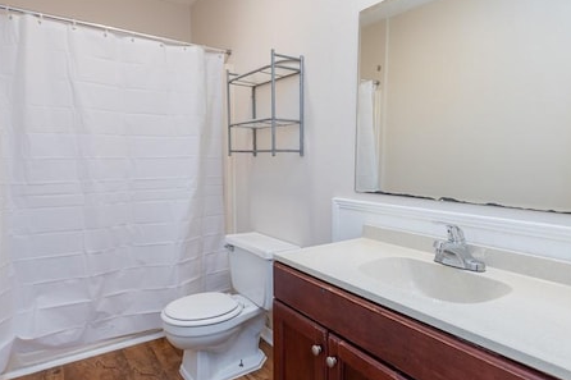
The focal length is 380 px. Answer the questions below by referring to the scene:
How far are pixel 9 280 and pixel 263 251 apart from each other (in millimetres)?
1330

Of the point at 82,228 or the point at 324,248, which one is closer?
the point at 324,248

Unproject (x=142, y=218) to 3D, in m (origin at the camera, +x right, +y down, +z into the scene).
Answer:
(-0.86, 0.17, 2.33)

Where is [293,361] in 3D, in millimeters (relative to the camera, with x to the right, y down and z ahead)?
(30, 590, 1279)

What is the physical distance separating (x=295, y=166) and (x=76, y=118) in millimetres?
1223

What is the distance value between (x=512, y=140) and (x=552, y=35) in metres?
0.30

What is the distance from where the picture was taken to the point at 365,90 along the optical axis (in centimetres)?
160

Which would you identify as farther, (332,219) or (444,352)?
(332,219)

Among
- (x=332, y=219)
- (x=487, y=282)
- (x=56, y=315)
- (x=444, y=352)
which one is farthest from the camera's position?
(x=56, y=315)

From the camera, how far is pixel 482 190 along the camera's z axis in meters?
1.21

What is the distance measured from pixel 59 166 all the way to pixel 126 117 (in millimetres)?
447

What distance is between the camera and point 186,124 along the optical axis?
7.85 ft

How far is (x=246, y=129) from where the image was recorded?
8.17ft

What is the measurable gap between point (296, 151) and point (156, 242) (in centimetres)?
106

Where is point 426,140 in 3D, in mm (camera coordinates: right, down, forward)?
(529, -185, 1398)

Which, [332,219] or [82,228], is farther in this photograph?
[82,228]

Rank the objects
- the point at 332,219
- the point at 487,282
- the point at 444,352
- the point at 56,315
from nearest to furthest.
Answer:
the point at 444,352 → the point at 487,282 → the point at 332,219 → the point at 56,315

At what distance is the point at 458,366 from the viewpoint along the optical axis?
0.76 meters

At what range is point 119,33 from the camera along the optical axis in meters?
2.21

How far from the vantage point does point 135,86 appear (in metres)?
2.26

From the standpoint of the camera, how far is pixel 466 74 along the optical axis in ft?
4.13

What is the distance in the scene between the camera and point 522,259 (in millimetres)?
1081

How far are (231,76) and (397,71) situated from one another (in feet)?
4.32
